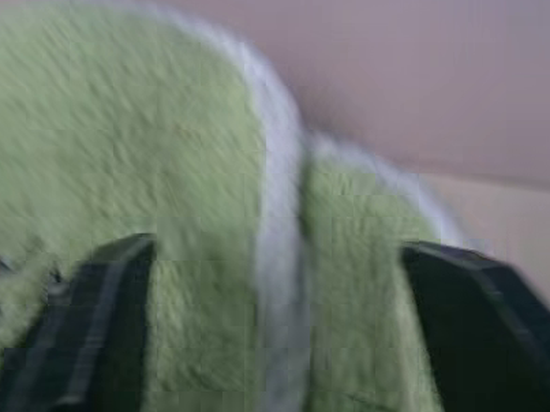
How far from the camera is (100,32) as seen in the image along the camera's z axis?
0.13 metres

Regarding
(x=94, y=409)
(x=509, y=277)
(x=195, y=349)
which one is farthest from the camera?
(x=195, y=349)

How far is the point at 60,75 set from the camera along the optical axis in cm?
13.1

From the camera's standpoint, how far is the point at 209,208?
123 mm

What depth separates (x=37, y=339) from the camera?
68 millimetres

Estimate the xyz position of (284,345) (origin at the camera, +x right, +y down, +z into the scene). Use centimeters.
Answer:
(0.2, 2.8, 10.9)

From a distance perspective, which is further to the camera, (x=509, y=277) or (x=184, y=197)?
(x=184, y=197)

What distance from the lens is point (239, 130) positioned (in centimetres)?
12.6

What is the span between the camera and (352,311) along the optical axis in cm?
11.8

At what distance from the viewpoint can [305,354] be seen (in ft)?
0.36

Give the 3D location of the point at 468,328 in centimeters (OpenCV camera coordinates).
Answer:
(2.9, 1.8, 8.4)

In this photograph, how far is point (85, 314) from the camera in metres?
0.07

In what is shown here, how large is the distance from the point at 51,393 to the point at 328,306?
6.9 cm

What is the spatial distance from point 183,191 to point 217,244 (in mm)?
15

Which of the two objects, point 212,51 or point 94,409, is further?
point 212,51

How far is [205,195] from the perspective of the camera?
0.405 feet

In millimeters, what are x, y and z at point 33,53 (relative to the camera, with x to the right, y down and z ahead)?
(-62, -39, 134)

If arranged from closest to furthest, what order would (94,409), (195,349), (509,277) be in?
(94,409) → (509,277) → (195,349)

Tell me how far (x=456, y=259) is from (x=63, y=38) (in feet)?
0.35

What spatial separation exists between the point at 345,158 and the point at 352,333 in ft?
0.13

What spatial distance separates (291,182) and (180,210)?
0.085ft

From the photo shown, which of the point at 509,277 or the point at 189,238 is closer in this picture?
the point at 509,277

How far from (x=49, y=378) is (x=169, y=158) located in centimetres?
7.1
